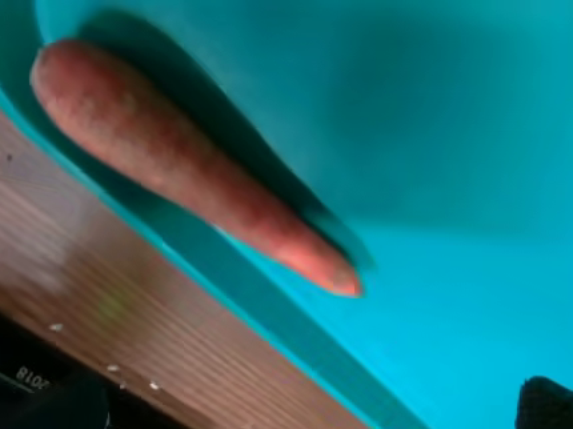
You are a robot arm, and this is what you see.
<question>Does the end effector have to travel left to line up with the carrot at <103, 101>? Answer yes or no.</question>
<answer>yes</answer>
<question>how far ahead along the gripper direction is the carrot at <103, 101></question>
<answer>Close to 53 mm.</answer>
